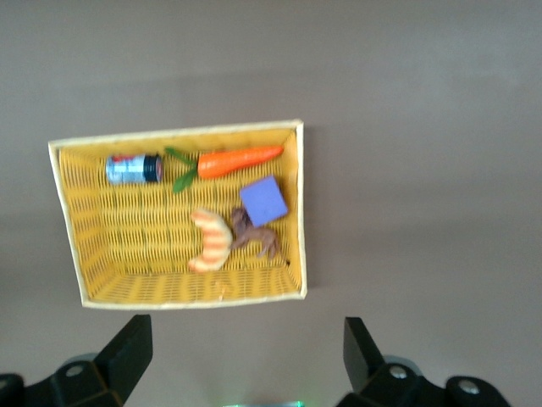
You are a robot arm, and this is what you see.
To grasp the purple block, the gripper must open about 6.1 centimeters.
Looking through the camera, the purple block is about 52.0 centimeters away.
